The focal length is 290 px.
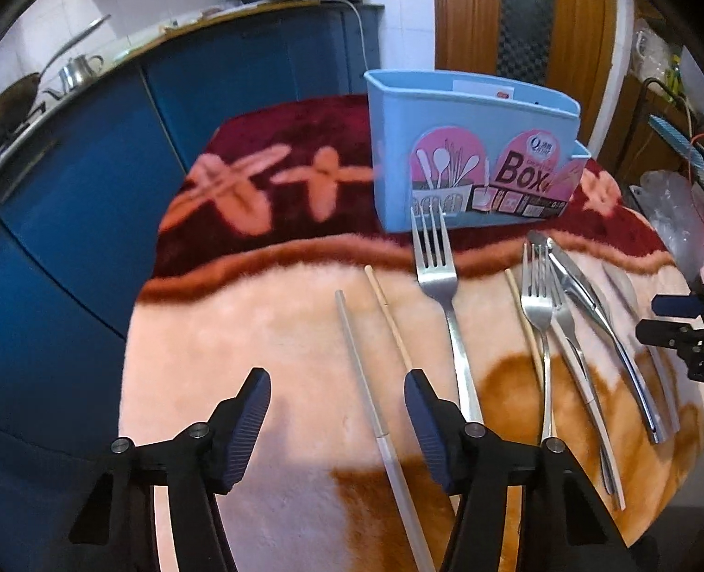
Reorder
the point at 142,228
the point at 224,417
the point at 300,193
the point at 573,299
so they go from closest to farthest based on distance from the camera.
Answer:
the point at 224,417 → the point at 573,299 → the point at 300,193 → the point at 142,228

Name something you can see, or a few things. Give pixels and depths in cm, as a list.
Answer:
- grey chopstick (367, 394): 14.1 cm

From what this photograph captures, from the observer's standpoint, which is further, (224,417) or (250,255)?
(250,255)

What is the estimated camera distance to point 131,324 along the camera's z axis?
174 mm

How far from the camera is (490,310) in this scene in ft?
0.54

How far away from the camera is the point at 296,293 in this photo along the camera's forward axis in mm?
178

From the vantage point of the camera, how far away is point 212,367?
0.506 feet

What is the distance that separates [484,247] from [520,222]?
0.05 meters

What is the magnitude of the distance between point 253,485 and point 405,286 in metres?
0.15

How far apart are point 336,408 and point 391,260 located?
10.2cm

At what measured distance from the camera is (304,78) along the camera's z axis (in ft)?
2.50

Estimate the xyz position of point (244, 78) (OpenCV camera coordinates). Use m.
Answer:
(-0.270, -0.547, 0.564)

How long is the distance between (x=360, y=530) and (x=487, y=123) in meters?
0.23

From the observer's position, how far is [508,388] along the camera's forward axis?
0.451ft

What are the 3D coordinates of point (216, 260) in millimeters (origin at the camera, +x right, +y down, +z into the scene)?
(-103, -20, 201)

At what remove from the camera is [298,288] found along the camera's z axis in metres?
0.18

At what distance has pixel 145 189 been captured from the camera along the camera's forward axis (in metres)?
0.46

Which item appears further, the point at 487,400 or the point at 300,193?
the point at 300,193
